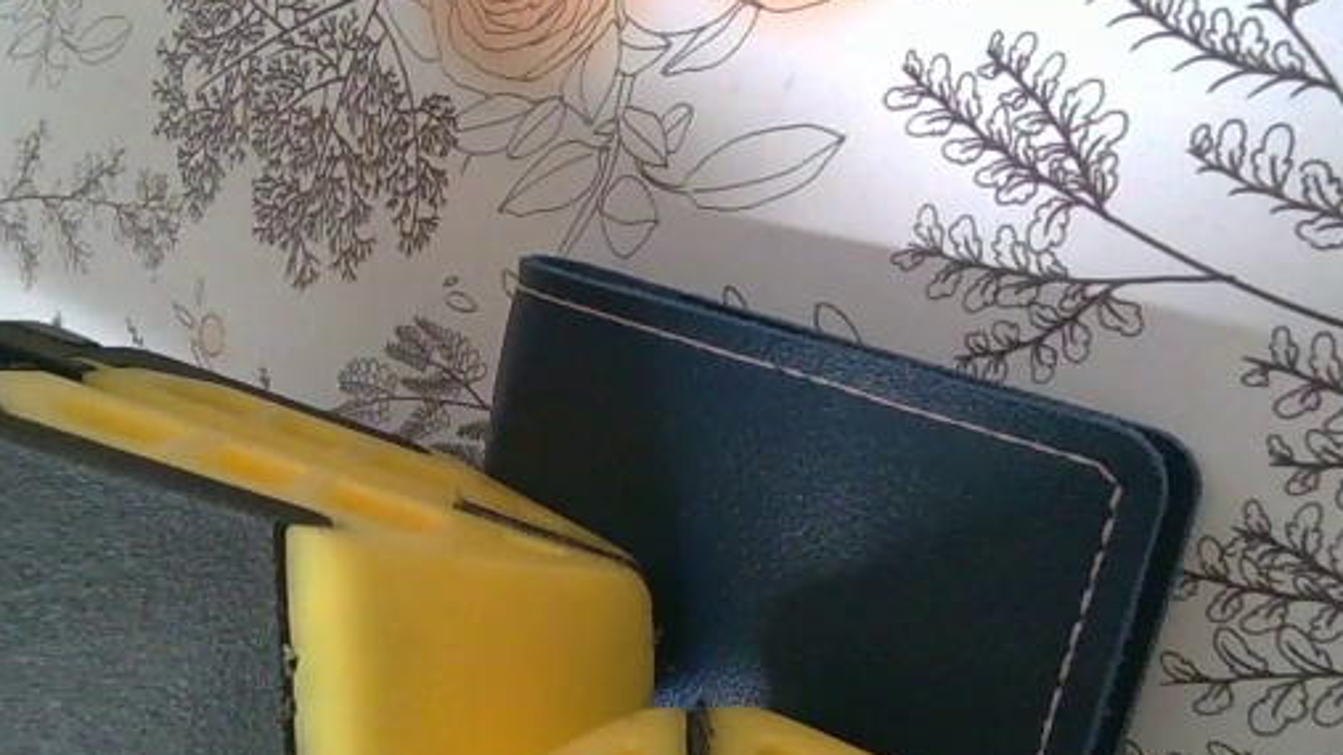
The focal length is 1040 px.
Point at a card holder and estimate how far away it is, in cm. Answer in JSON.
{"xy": [896, 552], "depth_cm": 9.5}
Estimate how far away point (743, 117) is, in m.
0.118
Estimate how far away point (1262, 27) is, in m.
0.089
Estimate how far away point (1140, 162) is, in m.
0.095
